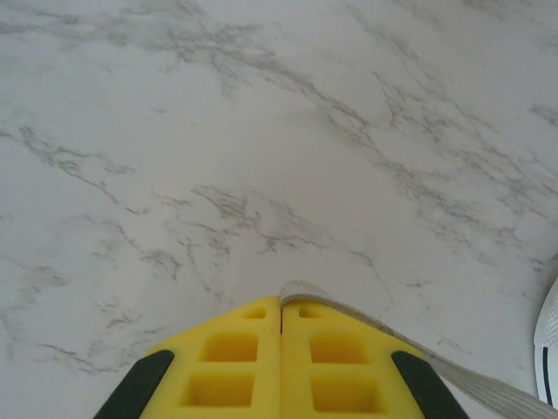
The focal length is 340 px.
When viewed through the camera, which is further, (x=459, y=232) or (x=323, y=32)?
(x=323, y=32)

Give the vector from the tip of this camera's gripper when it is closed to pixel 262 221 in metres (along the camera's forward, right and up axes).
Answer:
(0.139, -0.011, 0.021)

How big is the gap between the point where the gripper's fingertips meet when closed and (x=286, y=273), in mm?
130

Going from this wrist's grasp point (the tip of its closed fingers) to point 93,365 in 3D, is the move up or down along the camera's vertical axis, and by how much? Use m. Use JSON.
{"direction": "down", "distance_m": 0.058}

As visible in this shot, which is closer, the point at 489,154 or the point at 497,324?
the point at 497,324

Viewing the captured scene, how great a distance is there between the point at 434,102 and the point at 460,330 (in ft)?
0.615

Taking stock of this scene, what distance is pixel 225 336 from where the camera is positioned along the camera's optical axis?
72mm

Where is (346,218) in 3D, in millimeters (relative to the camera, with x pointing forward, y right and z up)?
(245, 49, -8)

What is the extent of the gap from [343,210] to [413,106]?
120mm

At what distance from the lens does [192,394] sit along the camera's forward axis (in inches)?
2.37

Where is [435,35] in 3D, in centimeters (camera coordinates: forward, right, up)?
(32.4, 15.1, 16.6)

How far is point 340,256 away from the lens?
23.5 centimetres

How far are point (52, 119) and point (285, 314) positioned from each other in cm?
23.6

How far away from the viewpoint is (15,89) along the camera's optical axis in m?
0.235

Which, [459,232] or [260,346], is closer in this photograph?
[260,346]

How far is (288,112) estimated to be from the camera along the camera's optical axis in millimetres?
267

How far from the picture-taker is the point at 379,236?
245 millimetres

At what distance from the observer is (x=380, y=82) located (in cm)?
29.3

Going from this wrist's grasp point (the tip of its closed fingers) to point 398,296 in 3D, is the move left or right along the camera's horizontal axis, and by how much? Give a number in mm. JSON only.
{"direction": "right", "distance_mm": 82}

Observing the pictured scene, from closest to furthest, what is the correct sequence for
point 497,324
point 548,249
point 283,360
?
point 283,360, point 497,324, point 548,249

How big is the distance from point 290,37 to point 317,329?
0.280 m

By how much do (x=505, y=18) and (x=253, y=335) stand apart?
1.410 ft

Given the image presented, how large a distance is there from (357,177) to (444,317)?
0.115 metres

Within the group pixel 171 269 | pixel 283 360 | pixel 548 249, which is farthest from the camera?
pixel 548 249

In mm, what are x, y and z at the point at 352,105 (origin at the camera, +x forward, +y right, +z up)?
(280, 61, 84)

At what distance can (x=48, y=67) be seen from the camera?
9.65 inches

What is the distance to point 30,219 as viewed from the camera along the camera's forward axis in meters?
0.209
